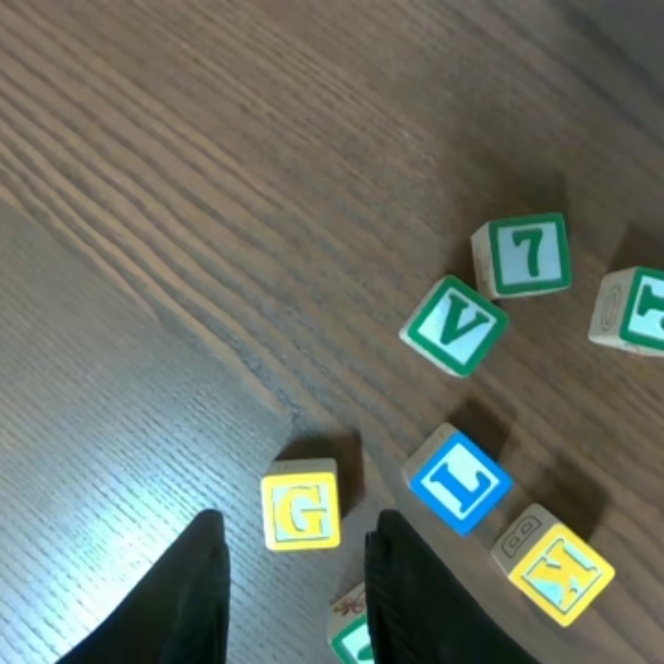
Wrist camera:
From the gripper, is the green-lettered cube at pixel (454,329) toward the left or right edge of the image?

Right

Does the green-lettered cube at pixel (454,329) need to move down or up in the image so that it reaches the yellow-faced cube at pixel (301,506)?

Down

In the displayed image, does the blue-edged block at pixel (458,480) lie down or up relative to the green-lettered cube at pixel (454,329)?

Down

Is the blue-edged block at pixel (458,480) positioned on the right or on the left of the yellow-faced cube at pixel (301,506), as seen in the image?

Right

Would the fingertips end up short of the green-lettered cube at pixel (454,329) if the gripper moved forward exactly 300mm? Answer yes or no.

No

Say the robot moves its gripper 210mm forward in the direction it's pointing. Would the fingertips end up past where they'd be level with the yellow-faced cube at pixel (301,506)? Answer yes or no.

Yes

